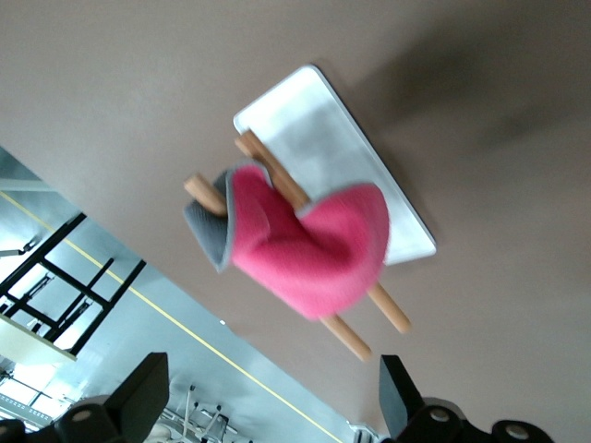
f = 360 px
Q1. If I wanted my jaws lined up with the cloth at column 308, row 245, how far would I slide sideways?
A1. right by 1.8cm

Q2. How deep is the cloth at column 308, row 245 relative to the fingertips, in the gripper's pointing direction?
A2. 10.5cm

